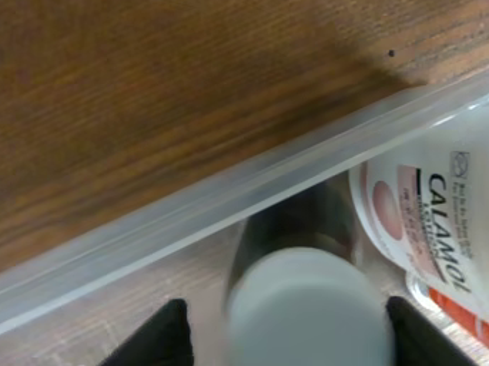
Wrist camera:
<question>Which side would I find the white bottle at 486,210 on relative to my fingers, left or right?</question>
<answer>right</answer>
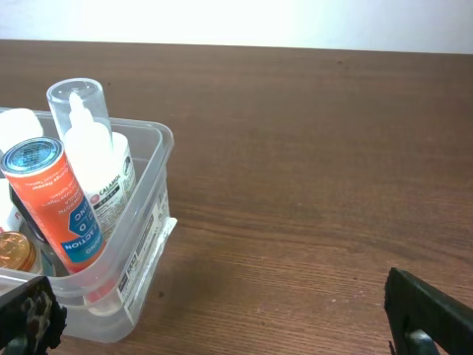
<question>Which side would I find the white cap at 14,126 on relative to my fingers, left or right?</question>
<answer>left</answer>
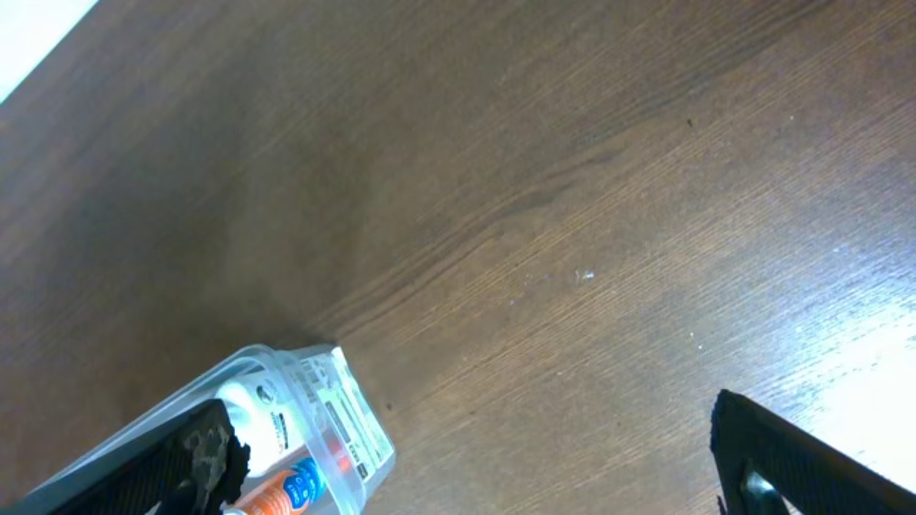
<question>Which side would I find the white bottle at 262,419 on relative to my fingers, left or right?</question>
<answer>left</answer>
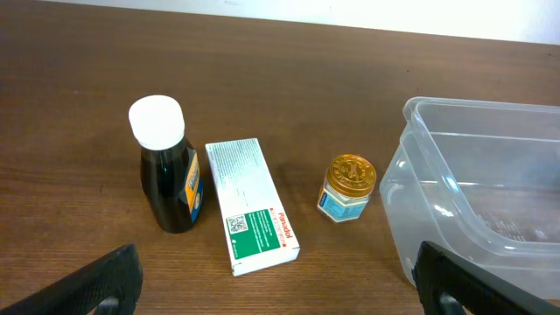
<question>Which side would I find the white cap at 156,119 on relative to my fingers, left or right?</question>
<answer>left</answer>
